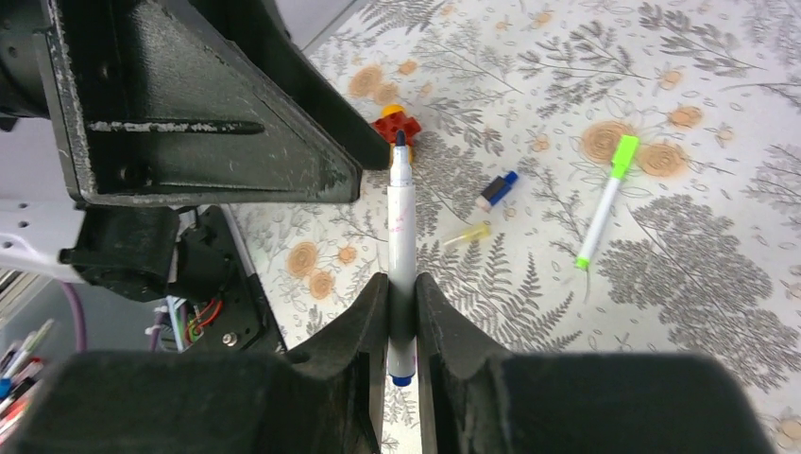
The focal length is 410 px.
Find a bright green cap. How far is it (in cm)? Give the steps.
Location: (629, 142)
Opposite edges: (615, 177), (631, 137)
Span in the image = √((631 - 615)² + (177 - 137)²) = 43 px
Real span ≈ 3.3 cm
Distance from the camera = focal length · real span / span in the image = 410 · 3.3 / 43 = 31.5 cm
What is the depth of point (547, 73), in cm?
37.3
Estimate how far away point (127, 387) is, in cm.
3.2
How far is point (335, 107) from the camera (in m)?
0.19
